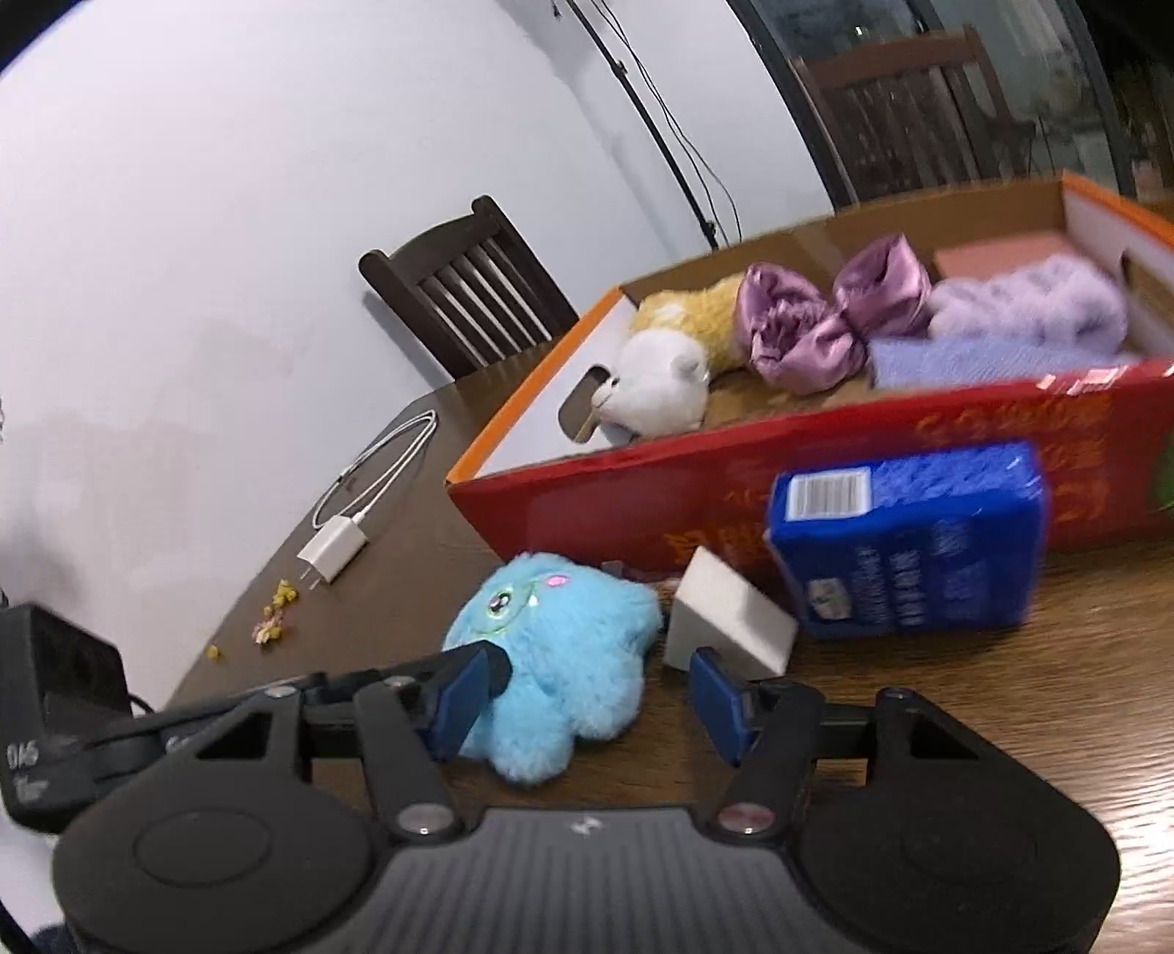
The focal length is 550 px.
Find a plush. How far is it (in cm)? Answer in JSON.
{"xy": [564, 653], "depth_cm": 17.4}
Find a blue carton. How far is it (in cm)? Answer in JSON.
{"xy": [918, 543], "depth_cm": 11.6}
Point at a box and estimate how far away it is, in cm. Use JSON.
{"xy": [804, 460], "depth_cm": 14.6}
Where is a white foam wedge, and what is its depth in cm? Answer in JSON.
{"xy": [726, 624], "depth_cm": 15.6}
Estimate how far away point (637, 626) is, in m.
0.18
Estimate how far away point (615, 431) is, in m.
0.31
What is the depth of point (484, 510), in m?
0.23
